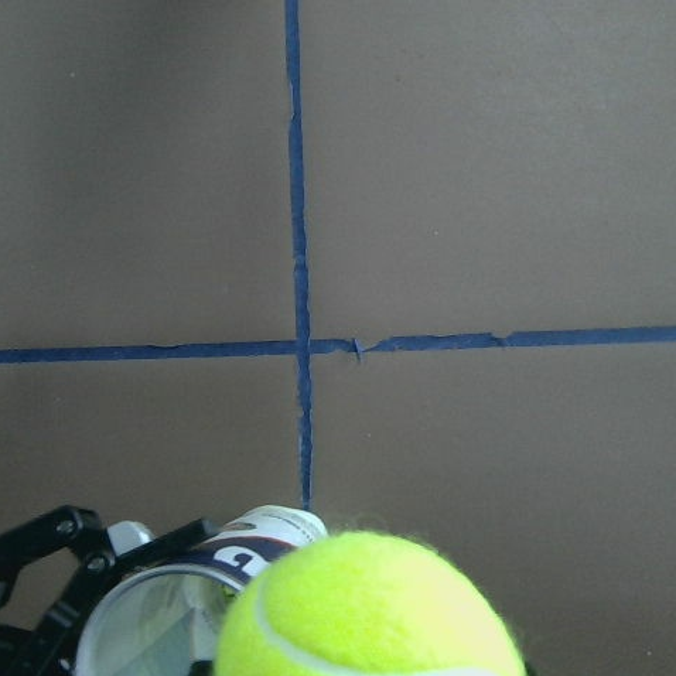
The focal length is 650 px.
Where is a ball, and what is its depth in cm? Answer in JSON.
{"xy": [366, 608], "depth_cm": 14.0}
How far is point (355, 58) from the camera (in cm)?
46.3
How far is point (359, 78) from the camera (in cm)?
46.1
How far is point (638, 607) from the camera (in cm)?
39.9
